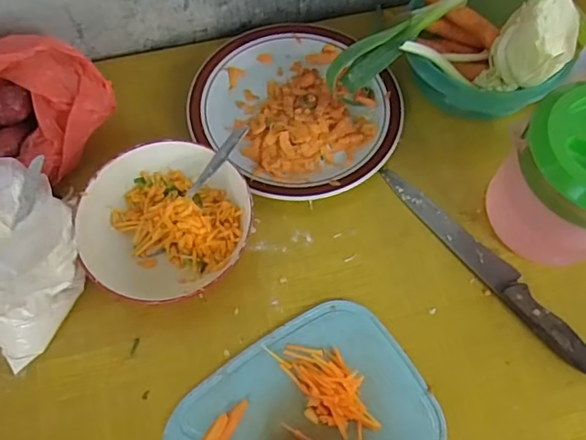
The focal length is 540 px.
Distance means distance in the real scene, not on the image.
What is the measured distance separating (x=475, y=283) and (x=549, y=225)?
0.093 meters

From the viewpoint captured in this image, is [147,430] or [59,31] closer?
[147,430]

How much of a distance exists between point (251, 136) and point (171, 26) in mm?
196

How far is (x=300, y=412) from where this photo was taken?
504 millimetres

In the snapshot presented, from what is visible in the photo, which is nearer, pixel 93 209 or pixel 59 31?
pixel 93 209

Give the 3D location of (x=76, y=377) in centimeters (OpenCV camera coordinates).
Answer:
(-20.8, 15.1, 51.6)

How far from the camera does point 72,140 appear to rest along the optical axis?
0.584m

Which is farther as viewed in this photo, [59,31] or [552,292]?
[59,31]

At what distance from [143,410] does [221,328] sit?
10.3cm

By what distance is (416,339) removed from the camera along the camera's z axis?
53.8cm

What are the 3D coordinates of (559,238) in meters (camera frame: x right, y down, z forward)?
(0.262, 0.018, 0.528)

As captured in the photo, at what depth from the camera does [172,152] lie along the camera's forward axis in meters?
0.578

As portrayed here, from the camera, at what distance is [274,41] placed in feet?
2.216

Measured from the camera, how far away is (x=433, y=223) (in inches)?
23.19

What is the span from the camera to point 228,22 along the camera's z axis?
0.696 metres

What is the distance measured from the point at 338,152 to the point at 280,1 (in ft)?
0.748

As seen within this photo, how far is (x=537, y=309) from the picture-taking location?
21.11 inches

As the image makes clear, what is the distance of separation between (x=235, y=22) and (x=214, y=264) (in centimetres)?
33.8

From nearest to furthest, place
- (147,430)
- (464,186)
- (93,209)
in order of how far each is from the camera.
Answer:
(147,430)
(93,209)
(464,186)

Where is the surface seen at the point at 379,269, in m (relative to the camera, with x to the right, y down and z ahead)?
(0.092, 0.052, 0.569)

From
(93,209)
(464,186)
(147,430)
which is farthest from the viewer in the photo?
(464,186)

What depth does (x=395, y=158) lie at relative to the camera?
624mm

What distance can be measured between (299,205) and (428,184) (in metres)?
0.151
